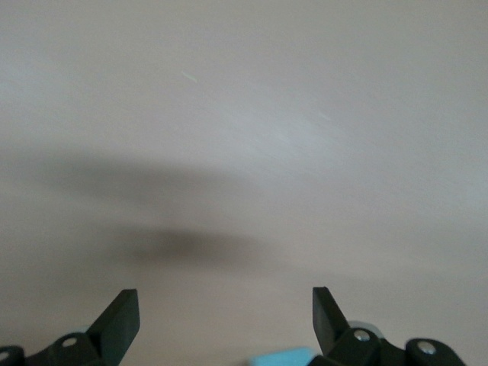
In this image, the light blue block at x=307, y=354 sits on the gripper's right.
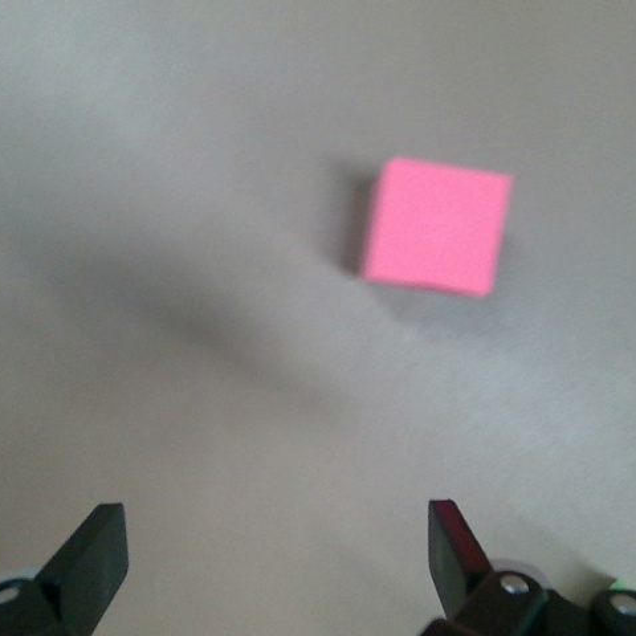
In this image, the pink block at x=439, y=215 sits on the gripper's right.
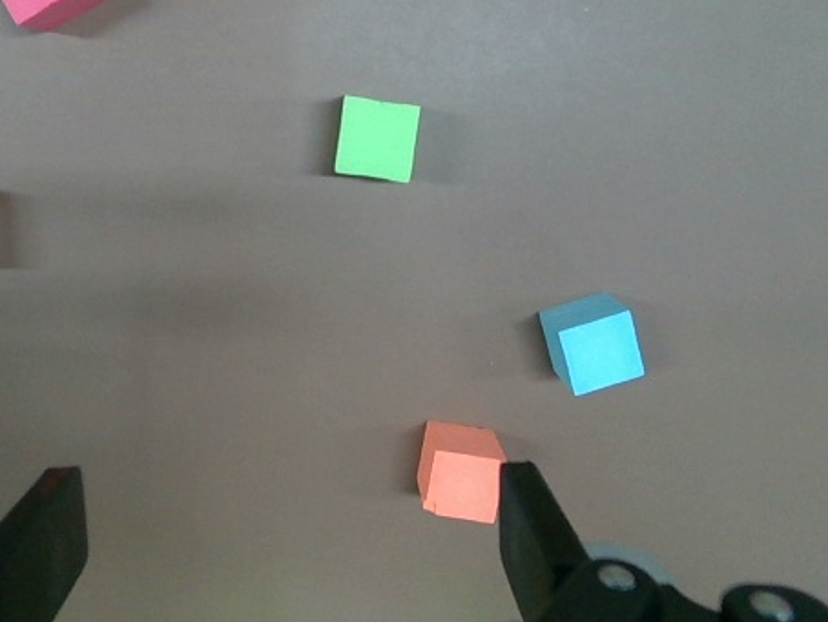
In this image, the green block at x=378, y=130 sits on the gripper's right.
